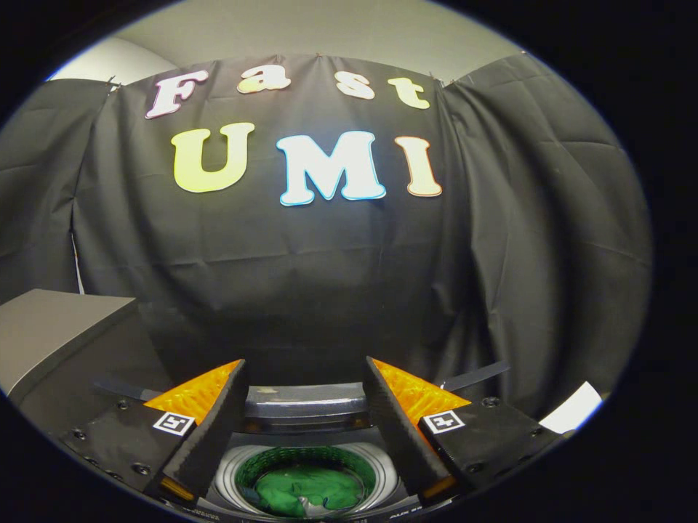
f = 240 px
The point at (x=199, y=296) is how far from the point at (x=153, y=293) (centimeters)?
Around 21.0 centimeters, point to point.

Checking: how far is the point at (x=415, y=219) from my camera right now (centimeters)?
The camera is 87.5 centimeters from the point at (x=415, y=219).

Depth estimate for the point at (x=350, y=175), please. In centimeters, please.
I'd estimate 80.1 centimeters.

how far is the point at (x=432, y=176) from the point at (x=292, y=95) in real life
In centimeters, please.
Approximately 68.7 centimeters.

Distance, the point at (x=468, y=186) to the point at (x=415, y=219) (centimeters)?
approx 28.8 centimeters

Camera-to-point at (x=292, y=95) range (centimeters)?
The point at (x=292, y=95) sits about 73.3 centimeters away.

